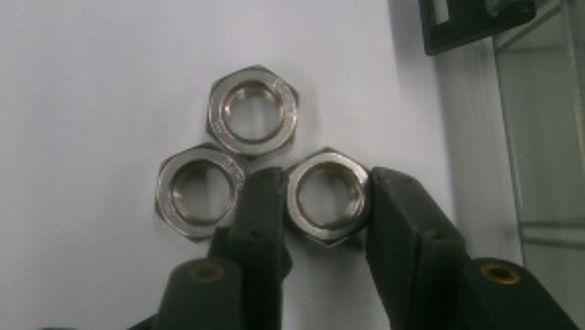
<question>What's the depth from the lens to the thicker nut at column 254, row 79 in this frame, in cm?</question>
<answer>~10.2cm</answer>
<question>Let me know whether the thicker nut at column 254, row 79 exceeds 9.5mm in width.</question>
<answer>Yep</answer>
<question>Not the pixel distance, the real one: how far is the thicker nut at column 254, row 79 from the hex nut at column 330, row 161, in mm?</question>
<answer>~29mm</answer>
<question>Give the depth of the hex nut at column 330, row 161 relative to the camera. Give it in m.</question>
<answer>~0.089m</answer>
